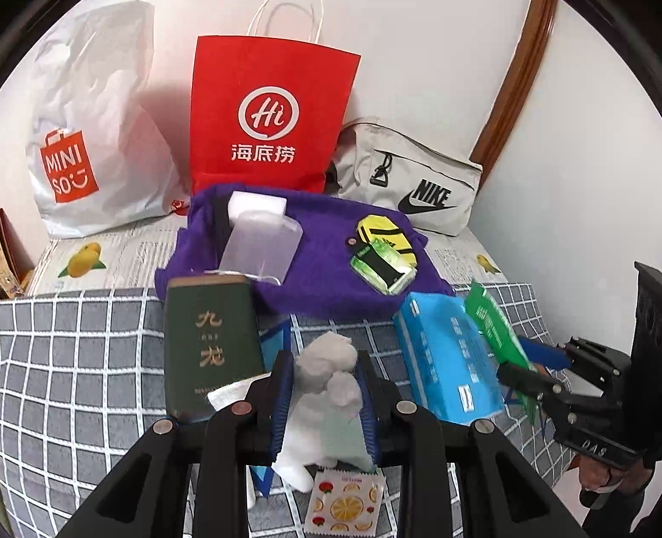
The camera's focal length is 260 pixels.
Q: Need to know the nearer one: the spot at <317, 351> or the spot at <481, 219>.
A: The spot at <317, 351>.
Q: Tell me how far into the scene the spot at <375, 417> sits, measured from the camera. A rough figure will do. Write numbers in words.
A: Seven centimetres.
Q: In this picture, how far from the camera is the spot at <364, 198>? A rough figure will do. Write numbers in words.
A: Forty-five centimetres.
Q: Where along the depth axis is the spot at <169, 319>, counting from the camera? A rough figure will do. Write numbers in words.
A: Eighteen centimetres.
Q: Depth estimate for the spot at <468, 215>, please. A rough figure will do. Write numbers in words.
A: Fifty-four centimetres.
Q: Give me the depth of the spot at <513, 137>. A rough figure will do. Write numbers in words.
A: Fifty-four centimetres.
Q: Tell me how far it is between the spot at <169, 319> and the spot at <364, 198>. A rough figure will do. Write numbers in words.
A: Thirty-seven centimetres.
